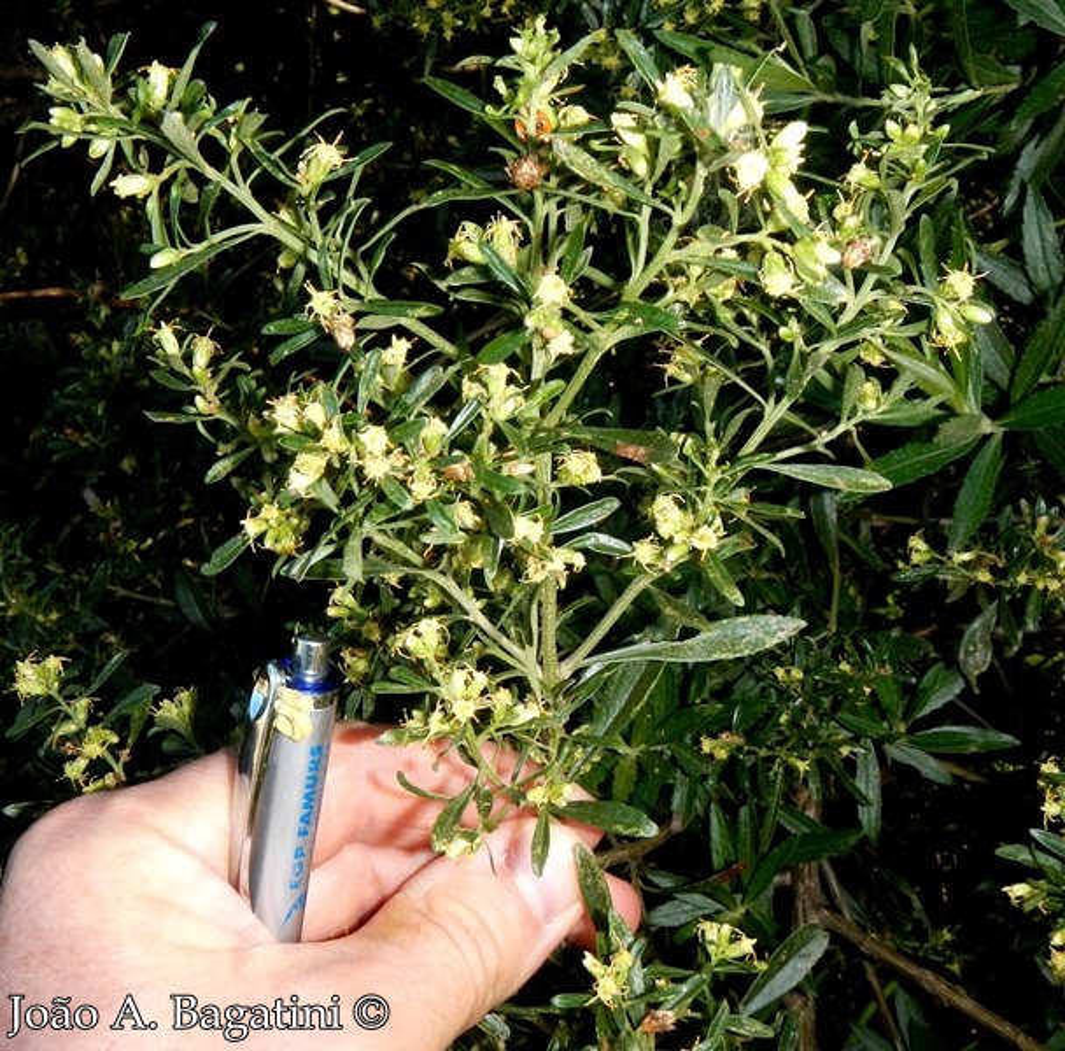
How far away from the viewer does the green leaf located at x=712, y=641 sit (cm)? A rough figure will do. 36 centimetres
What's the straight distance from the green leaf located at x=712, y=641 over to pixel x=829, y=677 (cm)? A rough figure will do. 12 centimetres
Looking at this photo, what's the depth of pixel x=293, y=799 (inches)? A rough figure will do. 14 inches
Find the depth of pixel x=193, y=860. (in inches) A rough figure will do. 15 inches
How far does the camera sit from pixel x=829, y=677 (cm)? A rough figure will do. 47 centimetres
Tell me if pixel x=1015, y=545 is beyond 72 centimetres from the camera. no
